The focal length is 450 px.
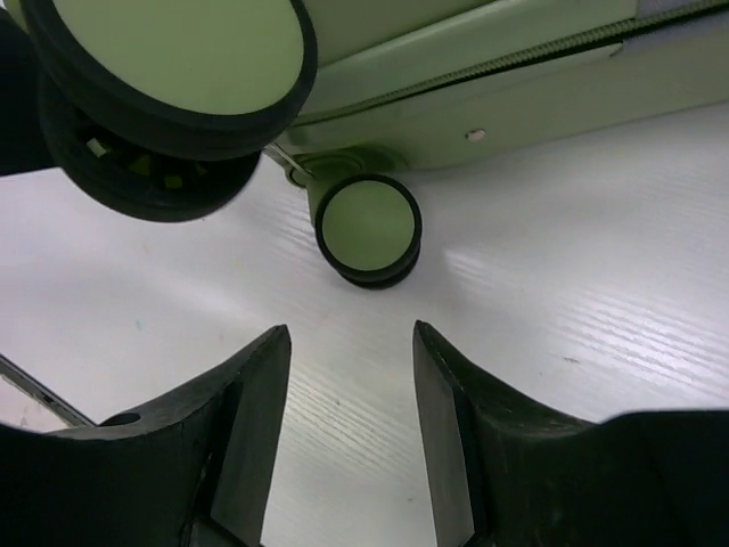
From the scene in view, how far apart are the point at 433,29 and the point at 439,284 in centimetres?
14.5

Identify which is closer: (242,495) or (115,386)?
(242,495)

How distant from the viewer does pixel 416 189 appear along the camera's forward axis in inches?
10.80

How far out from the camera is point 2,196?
0.384m

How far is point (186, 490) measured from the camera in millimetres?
65

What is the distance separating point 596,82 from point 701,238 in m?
0.105

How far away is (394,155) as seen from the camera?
235 millimetres

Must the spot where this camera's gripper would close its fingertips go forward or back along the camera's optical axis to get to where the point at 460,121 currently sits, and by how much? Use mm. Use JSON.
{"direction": "forward", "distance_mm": 55}

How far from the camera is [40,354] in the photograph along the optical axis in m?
0.336

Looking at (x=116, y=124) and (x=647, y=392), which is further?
(x=647, y=392)

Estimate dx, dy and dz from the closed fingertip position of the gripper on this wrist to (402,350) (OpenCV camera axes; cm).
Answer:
(2.6, 2.3, 10.8)

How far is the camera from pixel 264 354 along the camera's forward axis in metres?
0.114

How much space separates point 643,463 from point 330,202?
0.211 m

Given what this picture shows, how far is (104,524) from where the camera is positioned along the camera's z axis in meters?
0.051

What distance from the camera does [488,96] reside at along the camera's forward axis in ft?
0.600

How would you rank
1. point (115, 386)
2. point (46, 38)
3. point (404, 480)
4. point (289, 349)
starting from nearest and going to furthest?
point (46, 38) → point (289, 349) → point (404, 480) → point (115, 386)

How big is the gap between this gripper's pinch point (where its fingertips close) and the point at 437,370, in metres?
0.052

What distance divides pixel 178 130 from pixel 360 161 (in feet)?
0.469

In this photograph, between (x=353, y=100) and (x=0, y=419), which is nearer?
(x=353, y=100)

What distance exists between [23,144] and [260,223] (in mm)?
176

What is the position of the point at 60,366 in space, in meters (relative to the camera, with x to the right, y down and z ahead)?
(-0.225, 0.066, 0.327)

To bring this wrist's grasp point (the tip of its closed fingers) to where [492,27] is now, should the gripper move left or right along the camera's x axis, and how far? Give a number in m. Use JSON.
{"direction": "right", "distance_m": 0.044}

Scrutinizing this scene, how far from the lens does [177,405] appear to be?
8.3 cm

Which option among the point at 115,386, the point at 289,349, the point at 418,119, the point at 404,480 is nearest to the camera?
the point at 289,349

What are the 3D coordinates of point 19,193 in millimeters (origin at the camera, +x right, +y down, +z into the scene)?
(-295, -71, 378)

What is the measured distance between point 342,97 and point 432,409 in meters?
0.122

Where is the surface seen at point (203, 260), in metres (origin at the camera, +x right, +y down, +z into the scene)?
(-0.113, -0.011, 0.310)
